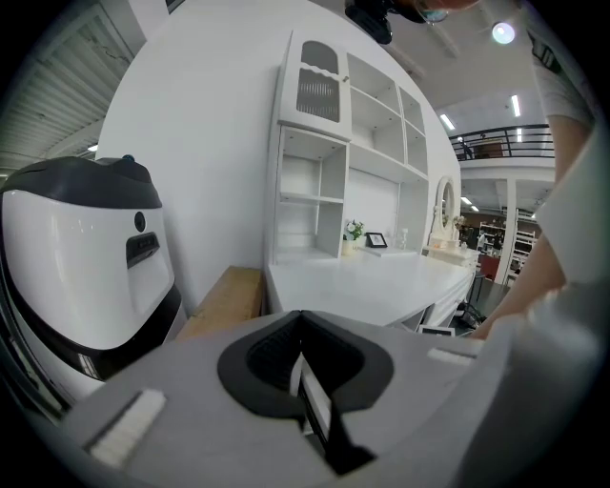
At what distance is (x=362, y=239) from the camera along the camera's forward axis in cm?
92.9

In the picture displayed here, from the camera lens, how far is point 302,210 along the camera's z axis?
74.0 centimetres

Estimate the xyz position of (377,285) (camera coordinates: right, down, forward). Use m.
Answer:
(0.219, 0.127, 0.386)

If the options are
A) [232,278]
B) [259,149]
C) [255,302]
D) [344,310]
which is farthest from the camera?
[259,149]

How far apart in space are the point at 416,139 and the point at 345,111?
0.712 meters

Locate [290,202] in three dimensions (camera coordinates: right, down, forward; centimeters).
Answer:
(-6.3, -19.3, 68.0)

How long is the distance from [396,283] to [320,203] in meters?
0.450

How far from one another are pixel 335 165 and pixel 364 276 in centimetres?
47.7

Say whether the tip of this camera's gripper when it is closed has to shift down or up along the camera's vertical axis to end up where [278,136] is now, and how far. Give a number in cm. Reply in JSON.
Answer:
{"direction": "up", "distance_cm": 41.8}

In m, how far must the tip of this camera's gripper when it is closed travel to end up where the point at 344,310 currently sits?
0.196

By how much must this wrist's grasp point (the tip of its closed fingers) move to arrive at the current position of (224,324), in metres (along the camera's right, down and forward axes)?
(-0.196, 0.144, 0.182)

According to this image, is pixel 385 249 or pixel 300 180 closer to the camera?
pixel 300 180

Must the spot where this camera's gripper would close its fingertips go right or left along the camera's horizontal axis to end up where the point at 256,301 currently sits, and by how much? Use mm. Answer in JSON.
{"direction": "left", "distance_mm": 161}

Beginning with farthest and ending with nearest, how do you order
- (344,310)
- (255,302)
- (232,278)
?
(232,278)
(255,302)
(344,310)

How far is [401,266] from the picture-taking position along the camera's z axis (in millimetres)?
581

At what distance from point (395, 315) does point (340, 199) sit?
0.442m

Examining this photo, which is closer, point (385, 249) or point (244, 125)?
point (244, 125)

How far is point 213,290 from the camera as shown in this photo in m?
0.428

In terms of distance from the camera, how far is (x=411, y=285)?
38.8 cm

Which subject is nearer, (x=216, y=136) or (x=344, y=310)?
(x=344, y=310)

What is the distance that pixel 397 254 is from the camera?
770mm

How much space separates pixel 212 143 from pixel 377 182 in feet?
3.337

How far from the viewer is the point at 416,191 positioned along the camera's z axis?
844 mm

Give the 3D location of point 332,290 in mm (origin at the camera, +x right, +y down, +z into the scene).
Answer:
(73, 122, 351)

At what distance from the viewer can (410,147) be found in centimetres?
80.2

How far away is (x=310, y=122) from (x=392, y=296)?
0.620 meters

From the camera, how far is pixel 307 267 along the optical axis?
49.9 cm
